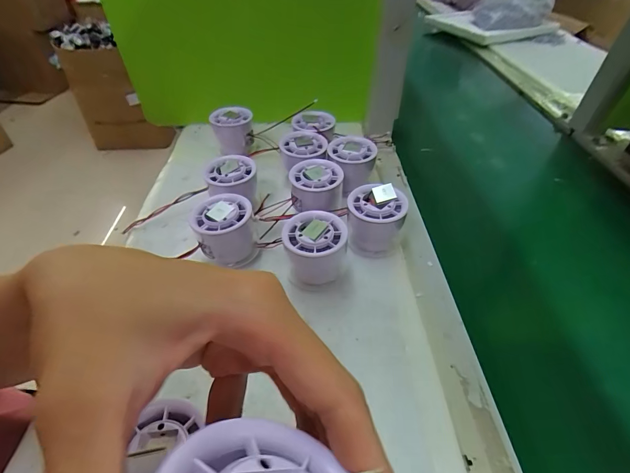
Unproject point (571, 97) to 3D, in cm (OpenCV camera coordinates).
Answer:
(48.4, -26.3, 64.9)

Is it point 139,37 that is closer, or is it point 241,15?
point 241,15

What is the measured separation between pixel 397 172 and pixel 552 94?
43.3cm

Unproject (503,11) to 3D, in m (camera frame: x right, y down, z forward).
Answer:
(0.533, -0.637, 0.974)

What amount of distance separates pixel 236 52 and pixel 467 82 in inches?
41.12

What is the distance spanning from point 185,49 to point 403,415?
1.420ft

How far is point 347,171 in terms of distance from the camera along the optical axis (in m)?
0.40

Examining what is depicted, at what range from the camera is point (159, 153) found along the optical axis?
254.0cm

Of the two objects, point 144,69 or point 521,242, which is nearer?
point 144,69

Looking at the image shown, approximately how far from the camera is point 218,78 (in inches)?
16.10

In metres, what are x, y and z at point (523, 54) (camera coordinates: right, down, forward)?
(0.552, -0.483, 0.910)

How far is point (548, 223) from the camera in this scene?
31.15 inches

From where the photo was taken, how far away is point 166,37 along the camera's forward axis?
16.12 inches

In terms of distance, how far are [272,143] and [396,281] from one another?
267 millimetres

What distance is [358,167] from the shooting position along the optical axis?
0.40 meters

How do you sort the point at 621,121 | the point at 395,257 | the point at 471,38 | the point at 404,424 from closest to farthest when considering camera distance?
1. the point at 404,424
2. the point at 395,257
3. the point at 621,121
4. the point at 471,38

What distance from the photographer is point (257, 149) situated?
0.50 m

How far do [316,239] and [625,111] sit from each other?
0.55 meters

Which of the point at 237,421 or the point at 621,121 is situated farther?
the point at 621,121

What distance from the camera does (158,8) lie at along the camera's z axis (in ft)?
1.25

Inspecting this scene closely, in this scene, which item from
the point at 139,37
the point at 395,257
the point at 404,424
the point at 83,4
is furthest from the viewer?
the point at 83,4

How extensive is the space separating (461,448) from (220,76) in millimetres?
427

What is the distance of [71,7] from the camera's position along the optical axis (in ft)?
6.79
